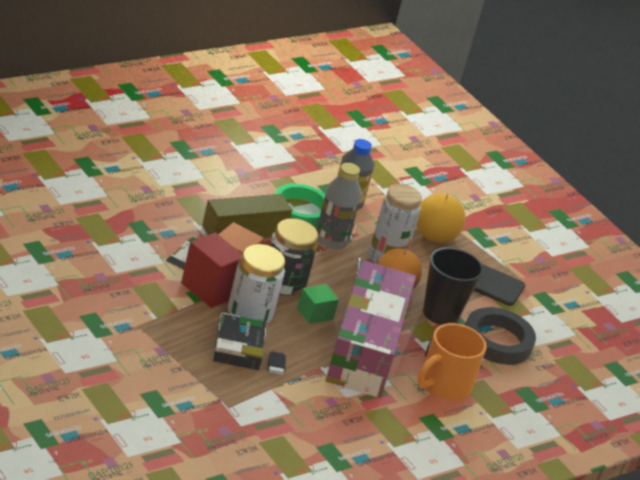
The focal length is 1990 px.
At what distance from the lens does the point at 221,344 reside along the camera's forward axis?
2882mm

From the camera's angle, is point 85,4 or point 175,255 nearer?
point 175,255

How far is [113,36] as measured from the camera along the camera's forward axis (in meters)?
3.468

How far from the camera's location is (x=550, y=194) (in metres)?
3.464

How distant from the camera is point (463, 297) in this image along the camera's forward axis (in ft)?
10.001

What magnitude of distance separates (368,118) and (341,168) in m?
0.428

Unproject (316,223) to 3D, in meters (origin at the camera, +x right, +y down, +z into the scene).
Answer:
(-0.006, -0.027, 3.217)

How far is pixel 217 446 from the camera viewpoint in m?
2.744

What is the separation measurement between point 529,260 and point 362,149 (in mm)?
335

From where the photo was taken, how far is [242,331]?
9.571ft

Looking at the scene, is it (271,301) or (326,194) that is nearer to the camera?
(271,301)

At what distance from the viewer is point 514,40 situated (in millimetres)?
5664

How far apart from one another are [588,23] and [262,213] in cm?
291.5

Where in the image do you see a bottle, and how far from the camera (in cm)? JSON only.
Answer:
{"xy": [339, 208], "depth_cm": 314.2}

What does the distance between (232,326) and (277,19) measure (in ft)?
3.016

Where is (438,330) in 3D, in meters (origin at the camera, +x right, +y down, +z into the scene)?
(0.175, 0.134, 2.936)

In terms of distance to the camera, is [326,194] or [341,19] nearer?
[326,194]

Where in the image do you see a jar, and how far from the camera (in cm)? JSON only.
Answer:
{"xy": [395, 220], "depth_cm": 311.6}

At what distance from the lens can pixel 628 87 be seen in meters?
5.583
